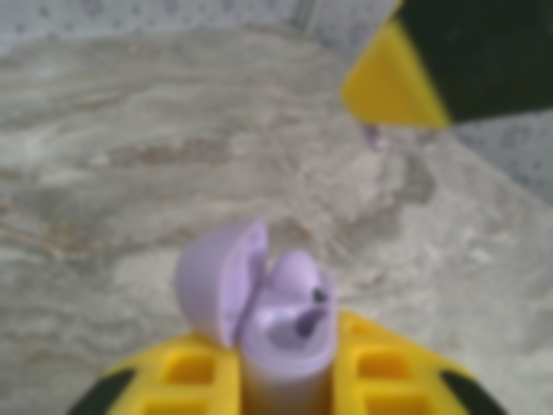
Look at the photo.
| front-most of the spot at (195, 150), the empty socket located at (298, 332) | the empty socket located at (298, 332) |
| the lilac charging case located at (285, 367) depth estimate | 0.065 metres |
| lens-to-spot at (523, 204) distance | 0.492 metres |
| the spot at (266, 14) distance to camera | 0.656 metres |
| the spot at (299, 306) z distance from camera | 0.081 metres |
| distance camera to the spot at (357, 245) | 0.329 metres |
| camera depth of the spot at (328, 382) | 0.067 metres |
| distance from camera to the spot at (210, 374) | 0.070 metres |
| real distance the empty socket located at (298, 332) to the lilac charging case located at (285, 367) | 0.017 metres |
